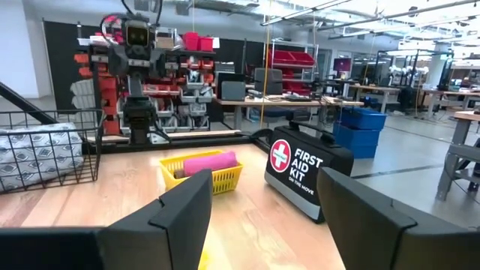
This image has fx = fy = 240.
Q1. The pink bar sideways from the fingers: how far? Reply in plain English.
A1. 0.073 metres left or so.

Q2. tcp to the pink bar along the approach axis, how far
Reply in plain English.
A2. The pink bar is 0.345 metres ahead.

